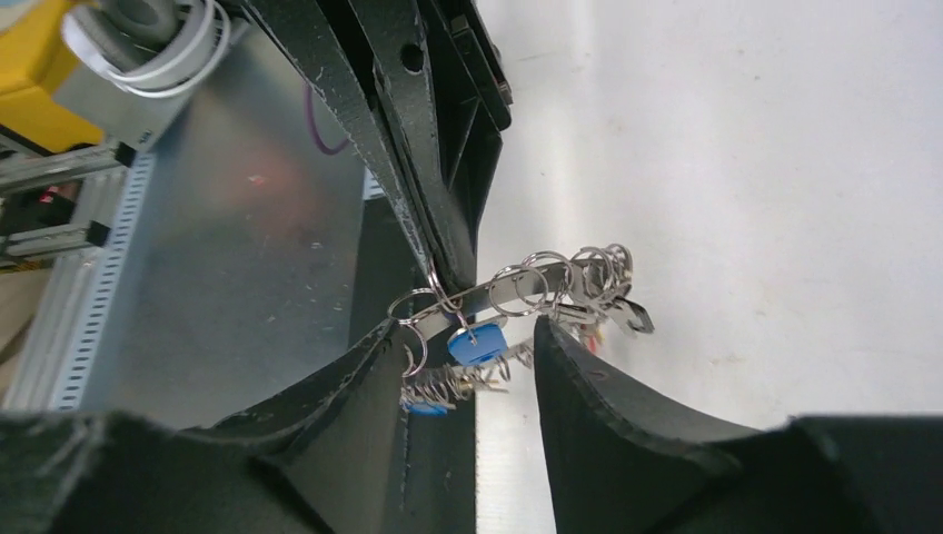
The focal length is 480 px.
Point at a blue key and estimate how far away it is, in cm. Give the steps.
Pixel: (476, 353)
Edge pixels: (452, 353), (502, 335)
Span in pixels = sqrt((502 - 452)^2 + (353 - 335)^2) = 53 px
Real span: about 2.0 cm
Depth = focal length * real span / span in pixels = 480 * 2.0 / 53 = 18.1 cm
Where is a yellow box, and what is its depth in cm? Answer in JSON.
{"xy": [37, 60], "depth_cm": 175.0}
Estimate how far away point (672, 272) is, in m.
0.397
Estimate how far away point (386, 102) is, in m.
0.165
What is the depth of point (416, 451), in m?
0.403
